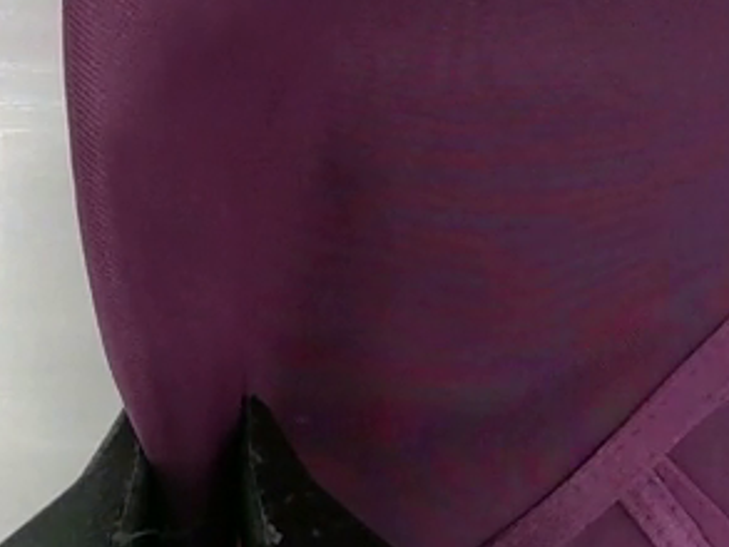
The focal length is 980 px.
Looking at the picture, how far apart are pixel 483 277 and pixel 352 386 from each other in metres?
0.026

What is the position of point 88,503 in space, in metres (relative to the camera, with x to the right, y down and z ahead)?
(-0.030, 0.025, 0.101)

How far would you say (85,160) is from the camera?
5.10 inches

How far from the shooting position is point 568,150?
0.148 m

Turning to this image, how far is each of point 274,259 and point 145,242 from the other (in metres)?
0.019

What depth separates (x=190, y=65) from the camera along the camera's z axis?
12.8 cm

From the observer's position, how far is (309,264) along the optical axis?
0.143 metres

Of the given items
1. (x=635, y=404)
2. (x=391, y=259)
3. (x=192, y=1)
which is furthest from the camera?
(x=635, y=404)

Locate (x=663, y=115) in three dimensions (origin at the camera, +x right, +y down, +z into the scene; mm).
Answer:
(43, -23, 151)

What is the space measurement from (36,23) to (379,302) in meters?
0.063

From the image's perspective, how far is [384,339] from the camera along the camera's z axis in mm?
149

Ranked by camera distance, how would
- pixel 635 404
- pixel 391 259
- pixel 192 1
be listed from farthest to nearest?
pixel 635 404, pixel 391 259, pixel 192 1

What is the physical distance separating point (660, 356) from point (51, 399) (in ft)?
0.318

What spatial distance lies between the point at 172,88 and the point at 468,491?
0.081 metres

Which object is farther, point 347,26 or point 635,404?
point 635,404

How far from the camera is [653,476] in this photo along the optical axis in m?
0.171

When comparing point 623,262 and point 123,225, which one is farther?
point 623,262

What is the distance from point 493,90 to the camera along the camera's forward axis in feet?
0.468

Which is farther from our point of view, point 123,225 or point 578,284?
point 578,284

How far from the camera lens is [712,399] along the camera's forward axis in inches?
6.72

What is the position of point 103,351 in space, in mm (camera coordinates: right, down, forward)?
(-39, 12, 141)

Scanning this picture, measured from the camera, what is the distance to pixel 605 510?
0.170 metres
